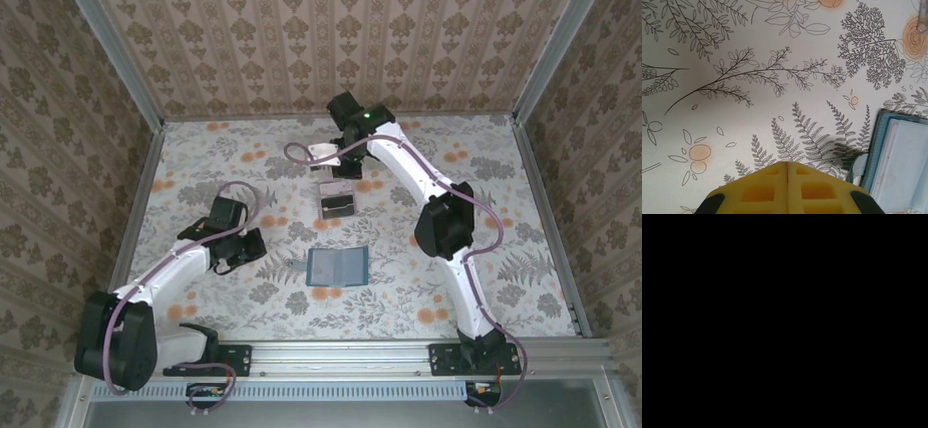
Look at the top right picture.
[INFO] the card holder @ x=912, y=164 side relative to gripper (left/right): right
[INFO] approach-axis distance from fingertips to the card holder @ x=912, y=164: 84 millimeters
